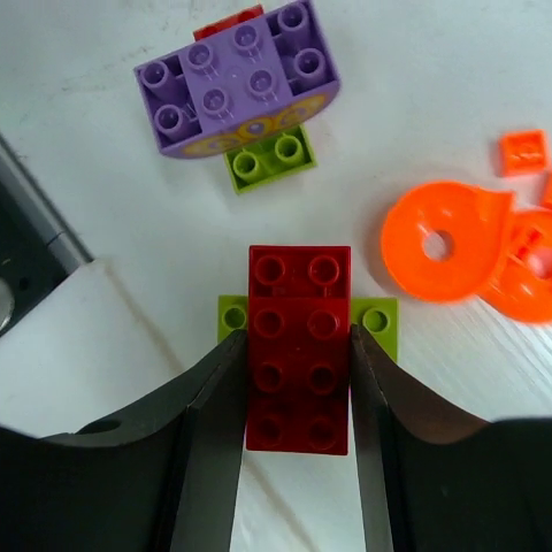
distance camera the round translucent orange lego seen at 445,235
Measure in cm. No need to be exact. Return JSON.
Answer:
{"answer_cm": 19}
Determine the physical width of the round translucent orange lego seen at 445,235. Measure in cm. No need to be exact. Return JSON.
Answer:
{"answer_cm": 5}
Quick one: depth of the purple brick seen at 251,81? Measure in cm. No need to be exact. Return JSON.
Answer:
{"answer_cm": 14}
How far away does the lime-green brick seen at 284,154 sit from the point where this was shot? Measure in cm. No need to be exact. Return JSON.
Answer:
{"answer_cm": 16}
